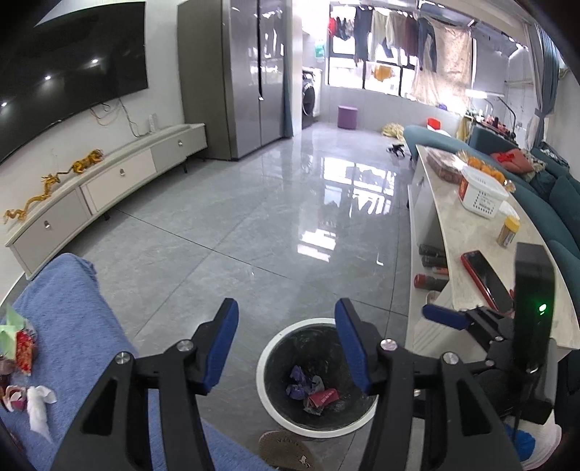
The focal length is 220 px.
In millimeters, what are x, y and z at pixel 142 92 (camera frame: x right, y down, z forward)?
(-1185, -1247, 1210)

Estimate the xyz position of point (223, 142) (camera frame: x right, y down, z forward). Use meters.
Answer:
(-0.561, -0.898, 1.759)

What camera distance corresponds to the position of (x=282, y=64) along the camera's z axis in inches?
72.41

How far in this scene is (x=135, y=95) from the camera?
1.168m

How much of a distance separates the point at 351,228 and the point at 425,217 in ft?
1.418

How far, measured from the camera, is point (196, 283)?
84.7cm

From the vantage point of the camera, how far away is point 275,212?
48.52 inches

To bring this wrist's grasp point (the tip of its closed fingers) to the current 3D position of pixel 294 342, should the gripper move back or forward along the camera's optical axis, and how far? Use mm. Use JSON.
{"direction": "forward", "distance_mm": 308}

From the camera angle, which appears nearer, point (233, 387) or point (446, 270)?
point (233, 387)

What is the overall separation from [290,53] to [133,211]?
2.233 m

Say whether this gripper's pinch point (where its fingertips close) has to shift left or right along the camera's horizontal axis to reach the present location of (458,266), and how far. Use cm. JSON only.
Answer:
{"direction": "right", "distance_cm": 33.9}

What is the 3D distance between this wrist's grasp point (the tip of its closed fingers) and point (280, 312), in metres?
0.663

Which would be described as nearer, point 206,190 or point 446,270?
point 446,270

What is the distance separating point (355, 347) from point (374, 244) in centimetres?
103.2

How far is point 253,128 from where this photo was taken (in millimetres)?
1845

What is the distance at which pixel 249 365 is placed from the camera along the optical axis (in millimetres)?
607

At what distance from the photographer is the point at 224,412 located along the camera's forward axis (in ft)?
1.591

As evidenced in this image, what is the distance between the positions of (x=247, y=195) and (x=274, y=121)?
4.117ft

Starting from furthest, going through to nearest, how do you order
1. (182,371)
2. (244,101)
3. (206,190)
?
(244,101) → (206,190) → (182,371)

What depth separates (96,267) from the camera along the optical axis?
88.1cm

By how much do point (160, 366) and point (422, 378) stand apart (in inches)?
3.97

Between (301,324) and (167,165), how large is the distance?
5.405ft

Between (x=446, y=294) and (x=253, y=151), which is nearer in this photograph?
(x=446, y=294)

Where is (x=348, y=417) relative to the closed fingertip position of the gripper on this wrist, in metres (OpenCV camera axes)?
(0.123, 0.313, 0.203)

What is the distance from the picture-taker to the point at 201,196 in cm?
138.4

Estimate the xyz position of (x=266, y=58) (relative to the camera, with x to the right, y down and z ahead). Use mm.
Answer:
(-194, -1790, 1579)

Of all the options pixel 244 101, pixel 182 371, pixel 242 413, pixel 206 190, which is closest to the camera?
pixel 182 371
